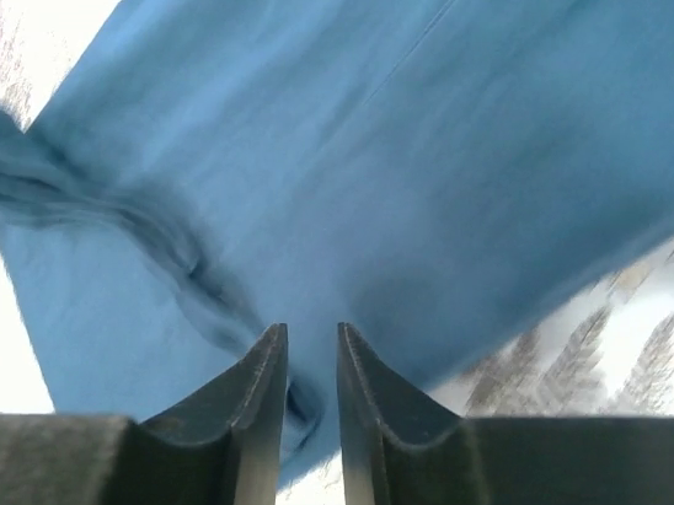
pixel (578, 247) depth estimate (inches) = 5.7
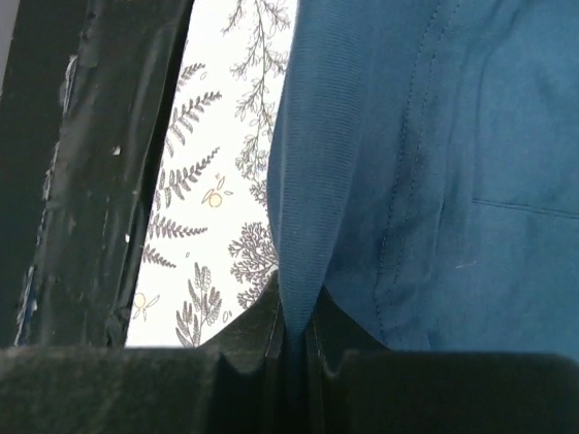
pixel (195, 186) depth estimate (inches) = 8.7
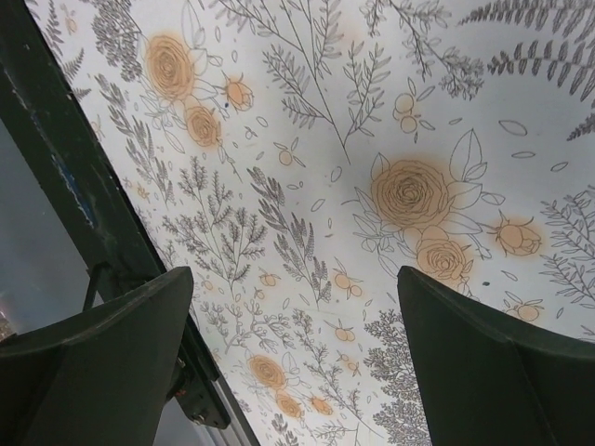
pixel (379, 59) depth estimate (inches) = 6.9
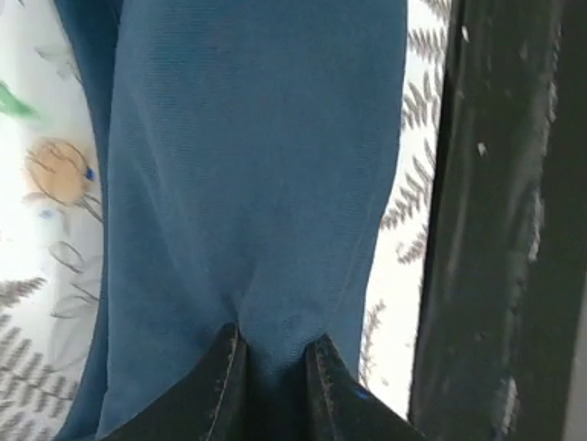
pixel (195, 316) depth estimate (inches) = 5.4
